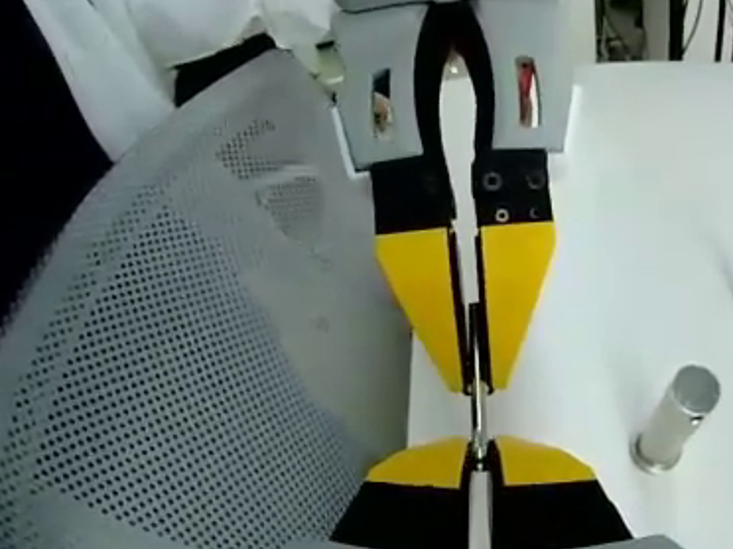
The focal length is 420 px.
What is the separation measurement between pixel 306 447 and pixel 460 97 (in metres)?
0.423

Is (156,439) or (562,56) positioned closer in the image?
(562,56)

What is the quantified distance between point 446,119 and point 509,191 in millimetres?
352

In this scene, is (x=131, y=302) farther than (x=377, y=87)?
Yes

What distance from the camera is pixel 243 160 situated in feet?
0.730

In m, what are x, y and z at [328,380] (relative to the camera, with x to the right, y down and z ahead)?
(-0.022, 0.057, 0.221)

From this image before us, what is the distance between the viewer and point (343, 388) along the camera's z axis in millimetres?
226

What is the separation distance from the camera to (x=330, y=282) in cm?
24.5

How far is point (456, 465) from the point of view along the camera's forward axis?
9.4 centimetres

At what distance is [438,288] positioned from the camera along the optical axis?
0.363ft

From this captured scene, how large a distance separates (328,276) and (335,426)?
0.085 metres

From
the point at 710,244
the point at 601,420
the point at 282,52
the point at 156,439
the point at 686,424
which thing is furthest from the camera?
the point at 282,52

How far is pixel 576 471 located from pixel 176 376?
6.19 inches

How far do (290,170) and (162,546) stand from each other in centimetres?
20.8

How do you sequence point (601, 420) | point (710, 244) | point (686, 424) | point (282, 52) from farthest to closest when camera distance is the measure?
point (282, 52) > point (710, 244) > point (601, 420) > point (686, 424)

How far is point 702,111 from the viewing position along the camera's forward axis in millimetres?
313

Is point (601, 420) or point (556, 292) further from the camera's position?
point (556, 292)

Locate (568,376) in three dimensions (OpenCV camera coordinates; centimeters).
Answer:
(10.0, 5.4, 19.2)

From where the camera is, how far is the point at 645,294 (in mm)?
206

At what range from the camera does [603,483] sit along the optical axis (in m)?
0.149

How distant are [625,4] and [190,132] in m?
2.639

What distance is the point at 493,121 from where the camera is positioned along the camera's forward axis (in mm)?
115

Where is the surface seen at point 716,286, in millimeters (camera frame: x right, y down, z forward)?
(206, 10, 188)
